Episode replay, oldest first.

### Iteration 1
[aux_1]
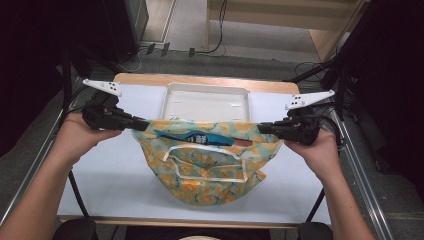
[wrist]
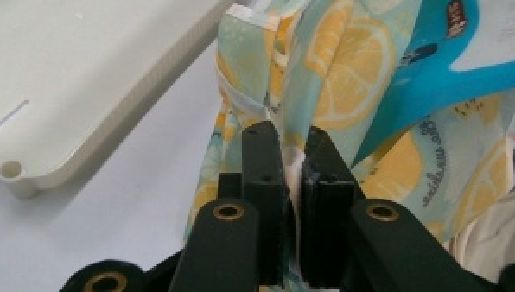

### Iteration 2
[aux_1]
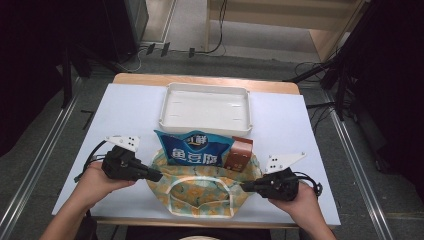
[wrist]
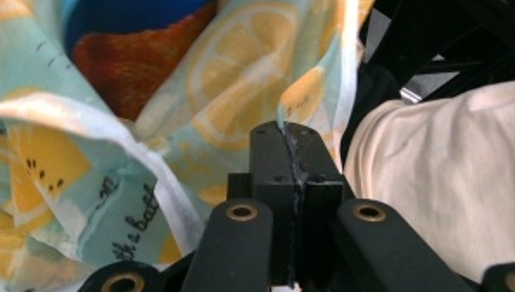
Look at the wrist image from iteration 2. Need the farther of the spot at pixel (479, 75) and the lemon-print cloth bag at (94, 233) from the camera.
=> The spot at pixel (479, 75) lies farther out.
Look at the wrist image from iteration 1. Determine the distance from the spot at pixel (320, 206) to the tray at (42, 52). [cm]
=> Around 32.5 cm, point to point.
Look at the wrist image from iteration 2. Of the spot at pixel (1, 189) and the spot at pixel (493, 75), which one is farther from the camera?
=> the spot at pixel (493, 75)
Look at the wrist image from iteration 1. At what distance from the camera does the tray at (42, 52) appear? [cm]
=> Around 31.8 cm.
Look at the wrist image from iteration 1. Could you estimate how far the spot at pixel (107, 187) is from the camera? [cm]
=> Around 28.6 cm.
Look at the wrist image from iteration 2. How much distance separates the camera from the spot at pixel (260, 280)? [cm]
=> The camera is 5.7 cm from the spot at pixel (260, 280).
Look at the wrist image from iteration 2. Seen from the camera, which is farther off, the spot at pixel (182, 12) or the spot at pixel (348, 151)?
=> The spot at pixel (348, 151).
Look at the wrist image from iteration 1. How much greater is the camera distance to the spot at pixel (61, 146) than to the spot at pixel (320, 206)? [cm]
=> 20.6 cm, approximately.
